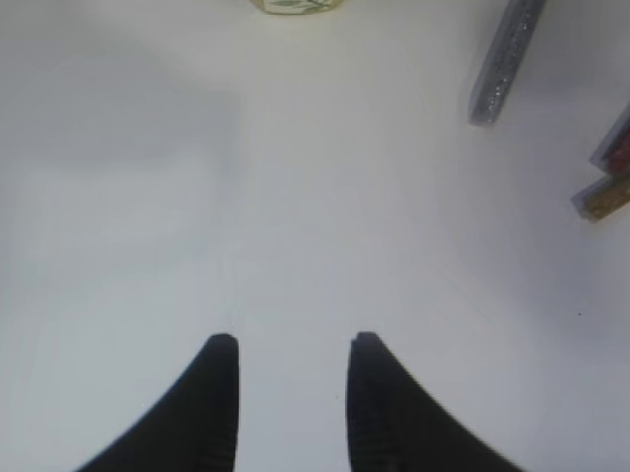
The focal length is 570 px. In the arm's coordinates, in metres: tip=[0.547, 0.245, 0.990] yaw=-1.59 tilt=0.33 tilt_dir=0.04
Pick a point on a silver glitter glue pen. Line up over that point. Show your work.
Silver glitter glue pen: pixel (484, 92)
Where the gripper would land: (296, 267)
Offset right in the image: about 0.107 m
Offset up in the image: about 0.104 m
Image right, in the arm's axes = (cos(yaw), sin(yaw)) = (cos(-1.59), sin(-1.59)) = (-0.019, -1.000)
Image up, in the arm's axes = (-sin(yaw), cos(yaw)) = (1.000, -0.019)
Move = offset right * image right + offset up * image up = 0.107 * (-0.019, -1.000) + 0.104 * (1.000, -0.019) = (0.102, -0.109) m
New position = tip + move = (0.547, 0.245) + (0.102, -0.109) = (0.649, 0.136) m
Distance to move = sqrt(0.102^2 + (-0.109)^2) = 0.149 m
Lined up before the move (within 0.02 m)? 0.149 >= 0.02, so no
